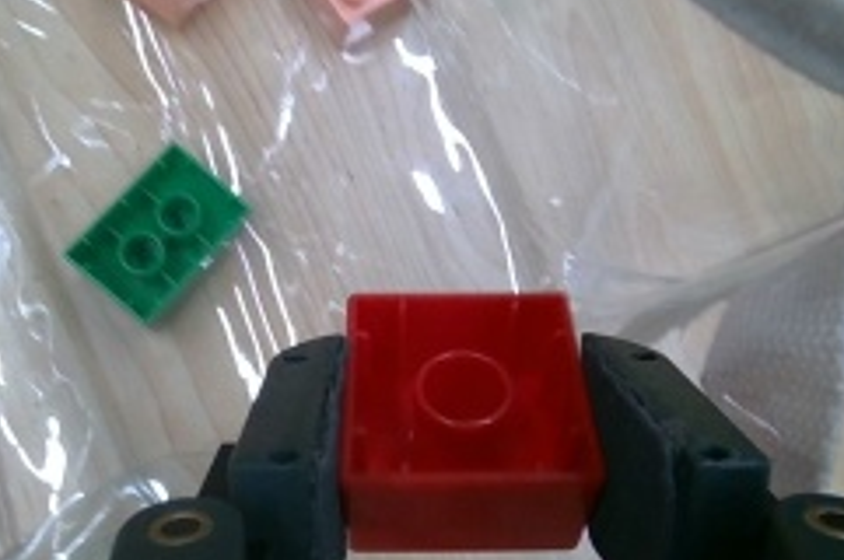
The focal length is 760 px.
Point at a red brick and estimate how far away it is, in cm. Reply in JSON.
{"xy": [464, 425], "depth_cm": 9.2}
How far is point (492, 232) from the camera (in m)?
0.271
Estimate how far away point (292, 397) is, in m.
0.087
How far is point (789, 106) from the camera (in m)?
0.301
